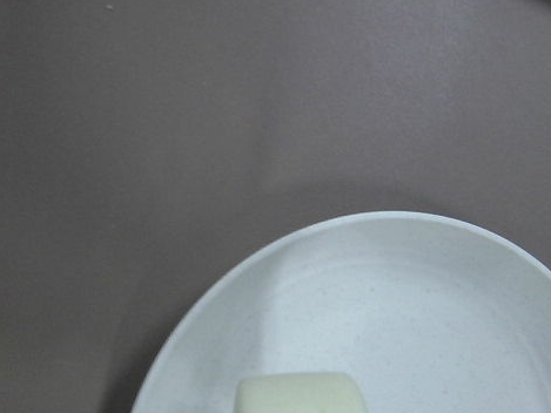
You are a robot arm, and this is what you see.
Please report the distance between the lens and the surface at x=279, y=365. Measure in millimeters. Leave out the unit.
212

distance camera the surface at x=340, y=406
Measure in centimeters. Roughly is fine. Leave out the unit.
14

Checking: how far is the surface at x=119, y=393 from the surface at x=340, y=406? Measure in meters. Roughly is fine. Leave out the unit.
0.10

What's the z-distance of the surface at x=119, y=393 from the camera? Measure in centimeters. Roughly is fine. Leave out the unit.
20

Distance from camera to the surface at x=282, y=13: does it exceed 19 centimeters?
Yes.

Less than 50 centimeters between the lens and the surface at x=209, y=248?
Yes.

